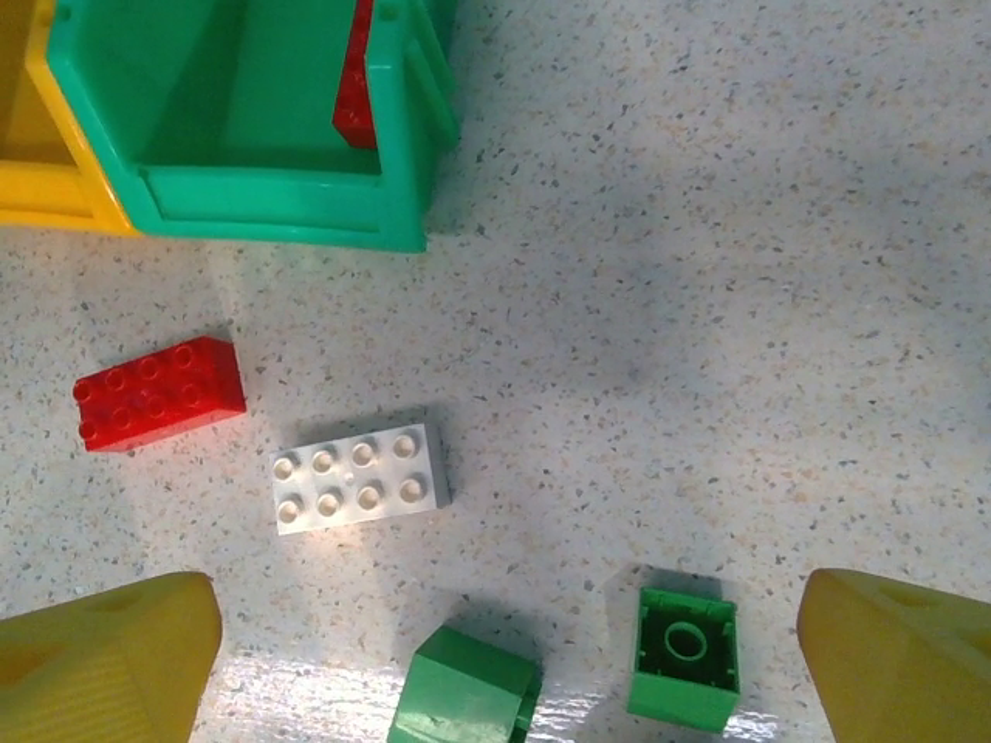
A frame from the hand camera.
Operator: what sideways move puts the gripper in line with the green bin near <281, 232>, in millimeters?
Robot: 84 mm left.
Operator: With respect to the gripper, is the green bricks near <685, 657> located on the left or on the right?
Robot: Right.
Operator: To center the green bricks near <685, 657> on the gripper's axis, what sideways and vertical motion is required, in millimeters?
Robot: 60 mm right, 97 mm down.
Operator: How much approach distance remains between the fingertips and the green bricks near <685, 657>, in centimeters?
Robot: 6.8 cm.
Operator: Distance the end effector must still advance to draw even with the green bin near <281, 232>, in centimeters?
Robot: 16.0 cm.
